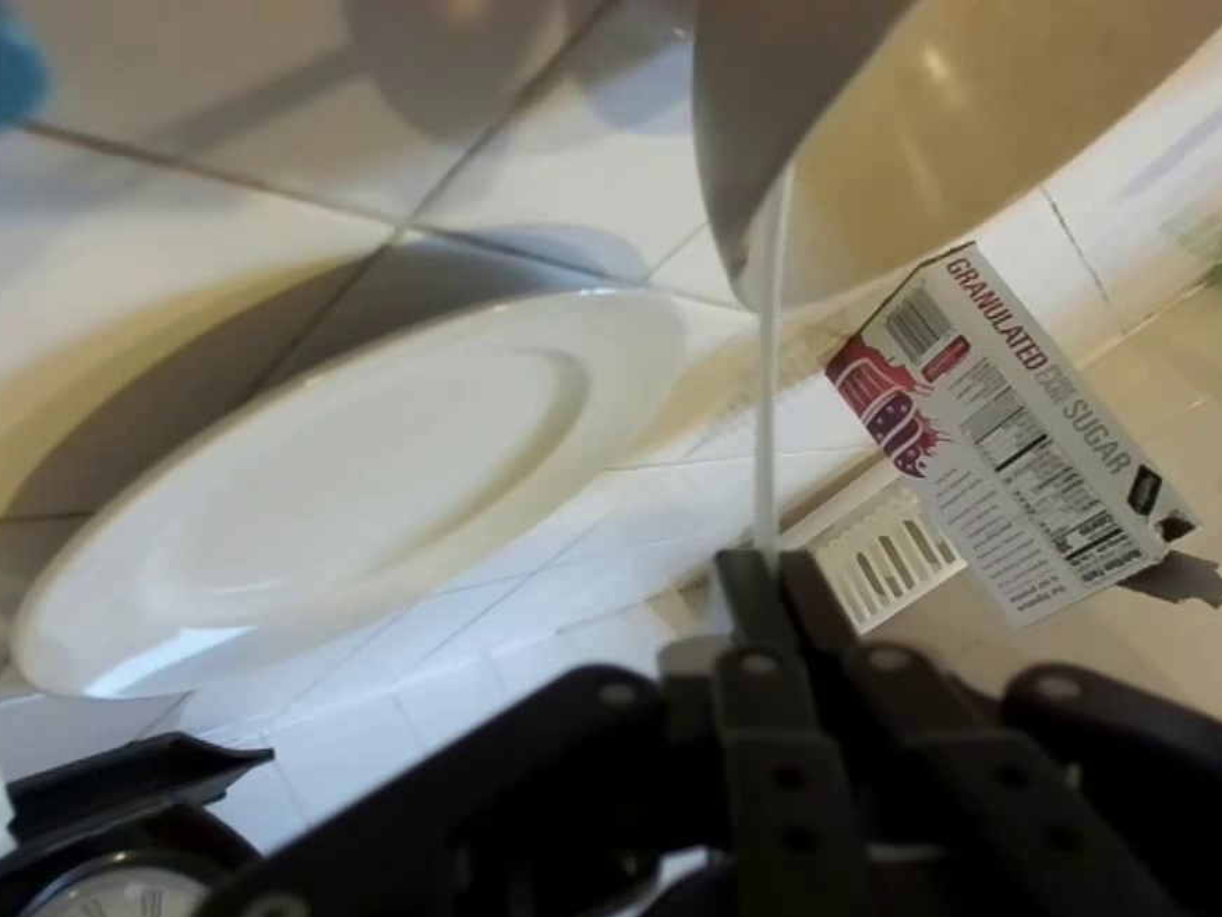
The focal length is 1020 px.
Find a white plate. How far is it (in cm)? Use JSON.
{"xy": [398, 462], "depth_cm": 32.0}
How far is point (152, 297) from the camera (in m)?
0.201
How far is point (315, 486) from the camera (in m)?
0.301
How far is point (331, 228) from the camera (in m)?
0.212
